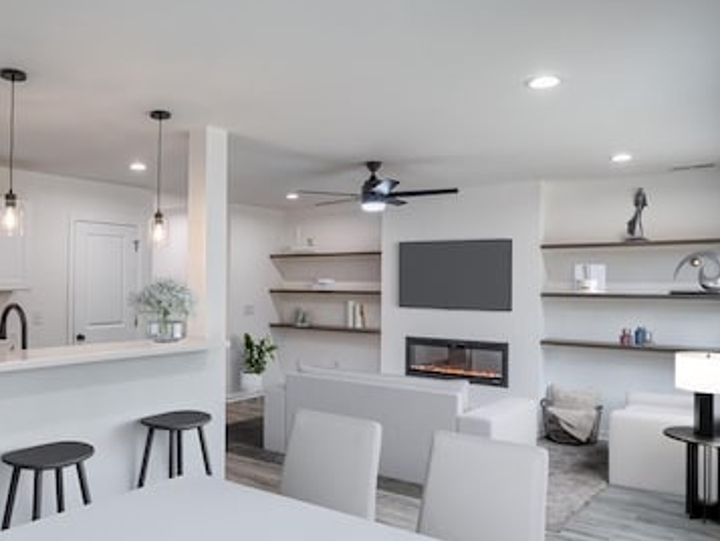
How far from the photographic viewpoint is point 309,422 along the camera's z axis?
8.54ft

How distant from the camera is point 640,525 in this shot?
13.8 ft

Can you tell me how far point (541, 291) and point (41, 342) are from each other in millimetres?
5002

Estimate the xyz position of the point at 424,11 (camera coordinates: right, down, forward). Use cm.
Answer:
(23, -97, 246)

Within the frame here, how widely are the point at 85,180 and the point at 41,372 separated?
332cm

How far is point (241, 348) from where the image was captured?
326 inches

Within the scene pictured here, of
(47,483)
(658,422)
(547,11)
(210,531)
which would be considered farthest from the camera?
(658,422)

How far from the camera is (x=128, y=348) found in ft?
11.0

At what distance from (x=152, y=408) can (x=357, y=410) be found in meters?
1.79

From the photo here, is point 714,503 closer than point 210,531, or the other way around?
point 210,531

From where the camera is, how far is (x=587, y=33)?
2766 millimetres

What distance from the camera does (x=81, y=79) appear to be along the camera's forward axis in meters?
3.04

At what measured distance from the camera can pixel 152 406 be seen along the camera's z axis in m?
3.68

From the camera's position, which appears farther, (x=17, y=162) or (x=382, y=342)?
(x=382, y=342)

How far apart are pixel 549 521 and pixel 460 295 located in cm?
339

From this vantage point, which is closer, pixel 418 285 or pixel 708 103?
pixel 708 103

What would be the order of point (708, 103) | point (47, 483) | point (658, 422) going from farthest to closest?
point (658, 422) → point (708, 103) → point (47, 483)

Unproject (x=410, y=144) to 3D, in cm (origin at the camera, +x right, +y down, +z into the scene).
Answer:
(35, -93, 483)

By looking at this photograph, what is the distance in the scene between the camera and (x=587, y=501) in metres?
4.62

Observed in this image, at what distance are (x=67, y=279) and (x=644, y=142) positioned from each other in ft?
16.2

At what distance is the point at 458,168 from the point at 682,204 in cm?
222

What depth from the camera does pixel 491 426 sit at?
4.39 metres

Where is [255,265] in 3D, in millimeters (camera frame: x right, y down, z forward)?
(-1458, -64, 8569)
